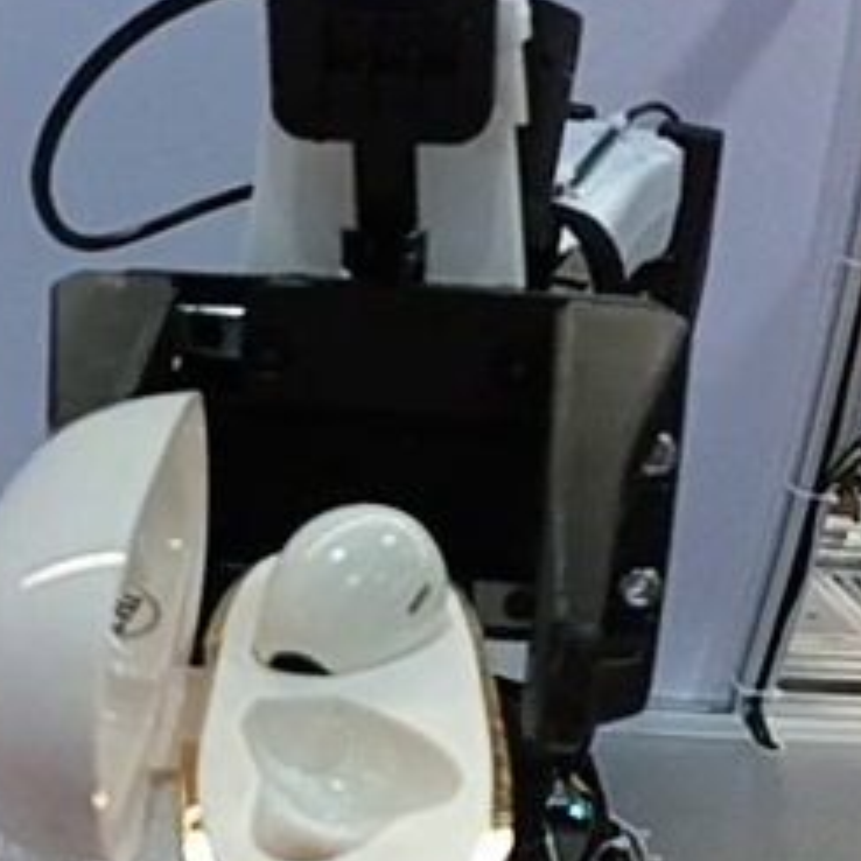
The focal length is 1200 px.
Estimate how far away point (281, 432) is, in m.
0.20
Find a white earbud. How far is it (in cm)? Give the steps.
Position in the image: (358, 586)
Edges: (267, 589), (446, 589)
Apparent span = 446 - 267 = 179 px
Real span ≈ 1.4 cm
Distance from the camera = focal length · real span / apparent span = 1200 · 1.4 / 179 = 9.4 cm
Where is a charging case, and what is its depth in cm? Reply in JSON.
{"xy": [344, 799], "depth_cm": 7.5}
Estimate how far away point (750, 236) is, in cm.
84.6
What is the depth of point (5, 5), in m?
0.81
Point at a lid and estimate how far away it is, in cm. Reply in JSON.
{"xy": [71, 607], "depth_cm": 8.4}
